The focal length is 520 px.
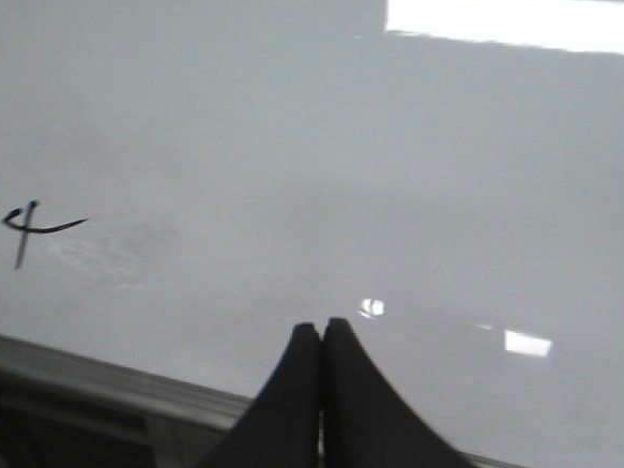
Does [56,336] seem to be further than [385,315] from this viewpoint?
Yes

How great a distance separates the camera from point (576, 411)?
0.249 metres

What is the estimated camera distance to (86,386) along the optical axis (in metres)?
0.300

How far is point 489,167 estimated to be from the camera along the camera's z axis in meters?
0.262

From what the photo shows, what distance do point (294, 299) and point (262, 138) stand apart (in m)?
0.090

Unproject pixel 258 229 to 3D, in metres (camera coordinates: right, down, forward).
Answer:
(-0.029, -0.002, 0.289)

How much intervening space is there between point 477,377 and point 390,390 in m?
0.192

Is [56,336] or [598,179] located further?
[56,336]

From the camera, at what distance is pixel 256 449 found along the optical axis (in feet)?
0.229

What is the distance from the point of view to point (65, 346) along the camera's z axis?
0.309 m

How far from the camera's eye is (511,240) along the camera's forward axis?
0.259 metres

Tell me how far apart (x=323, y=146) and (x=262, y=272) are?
0.076 meters

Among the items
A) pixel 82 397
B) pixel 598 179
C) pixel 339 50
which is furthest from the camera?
pixel 82 397

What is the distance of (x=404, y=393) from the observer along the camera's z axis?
266 mm

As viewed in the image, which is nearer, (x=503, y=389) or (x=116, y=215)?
(x=503, y=389)

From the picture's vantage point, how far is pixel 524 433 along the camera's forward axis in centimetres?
25.4

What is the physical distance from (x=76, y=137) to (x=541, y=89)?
26.1cm

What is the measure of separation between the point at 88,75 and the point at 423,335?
24.5cm

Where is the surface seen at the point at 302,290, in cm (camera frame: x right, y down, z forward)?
(-0.5, 3.0, 28.2)

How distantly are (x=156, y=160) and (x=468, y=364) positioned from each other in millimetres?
203

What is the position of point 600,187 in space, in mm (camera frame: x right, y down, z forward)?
(139, -22, 251)

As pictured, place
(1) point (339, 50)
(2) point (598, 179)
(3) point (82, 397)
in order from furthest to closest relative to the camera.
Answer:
1. (3) point (82, 397)
2. (1) point (339, 50)
3. (2) point (598, 179)

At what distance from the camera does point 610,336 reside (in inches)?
9.73
